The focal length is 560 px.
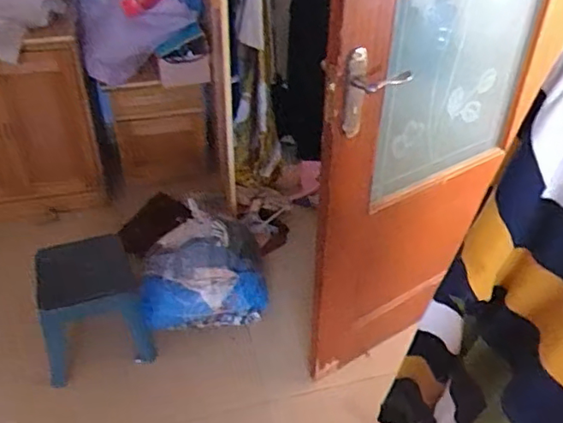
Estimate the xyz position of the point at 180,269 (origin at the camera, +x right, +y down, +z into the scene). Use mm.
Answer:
(-317, 182, 1751)

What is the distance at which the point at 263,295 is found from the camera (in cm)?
192.9

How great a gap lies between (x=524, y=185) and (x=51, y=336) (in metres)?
1.53

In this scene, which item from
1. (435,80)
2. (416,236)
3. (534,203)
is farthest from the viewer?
(416,236)

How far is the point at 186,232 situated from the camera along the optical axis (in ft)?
5.90

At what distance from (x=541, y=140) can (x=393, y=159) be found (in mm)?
1014

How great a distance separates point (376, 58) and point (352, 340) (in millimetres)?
963

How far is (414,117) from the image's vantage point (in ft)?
4.33

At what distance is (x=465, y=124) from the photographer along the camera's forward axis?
1.53 meters

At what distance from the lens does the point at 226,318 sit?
1815 millimetres

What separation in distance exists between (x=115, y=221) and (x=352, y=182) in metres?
1.18

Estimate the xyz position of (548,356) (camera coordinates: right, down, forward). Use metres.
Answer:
(0.200, 0.109, 0.418)

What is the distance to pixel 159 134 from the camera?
7.619 feet

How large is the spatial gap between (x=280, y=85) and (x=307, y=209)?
1.820 ft

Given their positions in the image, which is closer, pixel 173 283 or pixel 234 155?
pixel 173 283

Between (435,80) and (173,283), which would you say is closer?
(435,80)

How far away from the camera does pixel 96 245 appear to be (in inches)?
68.03

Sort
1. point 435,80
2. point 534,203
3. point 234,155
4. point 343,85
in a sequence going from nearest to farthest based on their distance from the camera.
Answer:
1. point 534,203
2. point 343,85
3. point 435,80
4. point 234,155

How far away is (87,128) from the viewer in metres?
2.15

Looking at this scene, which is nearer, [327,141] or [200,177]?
[327,141]

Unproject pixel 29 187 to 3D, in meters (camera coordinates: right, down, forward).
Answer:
(-0.981, -0.095, 2.164)

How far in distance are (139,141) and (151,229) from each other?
44.3 cm

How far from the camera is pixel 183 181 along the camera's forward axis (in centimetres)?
253.9
